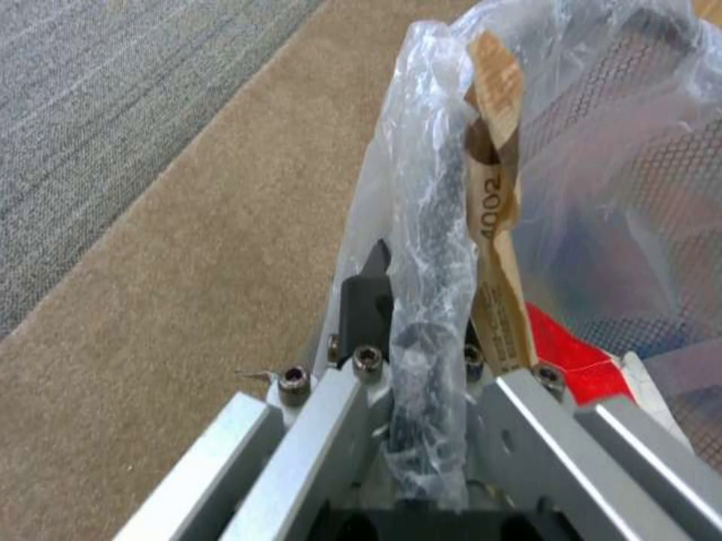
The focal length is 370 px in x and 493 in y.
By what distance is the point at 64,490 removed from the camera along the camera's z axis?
11.86 inches

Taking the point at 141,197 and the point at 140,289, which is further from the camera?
the point at 141,197

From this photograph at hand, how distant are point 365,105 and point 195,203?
29.4 cm

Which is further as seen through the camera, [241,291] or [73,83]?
[73,83]

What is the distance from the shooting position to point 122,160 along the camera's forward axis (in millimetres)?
457

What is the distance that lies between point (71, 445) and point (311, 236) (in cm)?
28.6

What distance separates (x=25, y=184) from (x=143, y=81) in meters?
0.18

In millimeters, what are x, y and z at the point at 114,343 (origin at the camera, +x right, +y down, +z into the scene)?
(-244, 55, 361)

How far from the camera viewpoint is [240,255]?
1.421 feet

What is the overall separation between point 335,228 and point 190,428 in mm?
244

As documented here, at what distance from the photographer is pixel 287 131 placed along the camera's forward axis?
0.54m

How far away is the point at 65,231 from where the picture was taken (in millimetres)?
401

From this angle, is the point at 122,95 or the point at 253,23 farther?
the point at 253,23

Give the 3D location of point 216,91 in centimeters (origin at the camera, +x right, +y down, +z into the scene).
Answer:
(-21.4, -20.1, 54.2)

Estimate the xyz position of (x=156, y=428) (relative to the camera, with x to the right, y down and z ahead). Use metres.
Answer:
(-0.189, 0.110, 0.337)

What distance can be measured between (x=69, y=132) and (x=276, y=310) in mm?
322

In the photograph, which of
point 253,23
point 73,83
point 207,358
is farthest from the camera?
point 253,23

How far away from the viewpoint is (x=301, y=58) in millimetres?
617

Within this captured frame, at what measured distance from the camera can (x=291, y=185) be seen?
49.4cm

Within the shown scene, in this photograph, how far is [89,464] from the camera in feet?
1.03

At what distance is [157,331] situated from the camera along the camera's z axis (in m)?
0.38

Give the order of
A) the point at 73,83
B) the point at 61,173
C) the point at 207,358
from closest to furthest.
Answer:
the point at 207,358, the point at 61,173, the point at 73,83

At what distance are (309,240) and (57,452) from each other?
290 millimetres
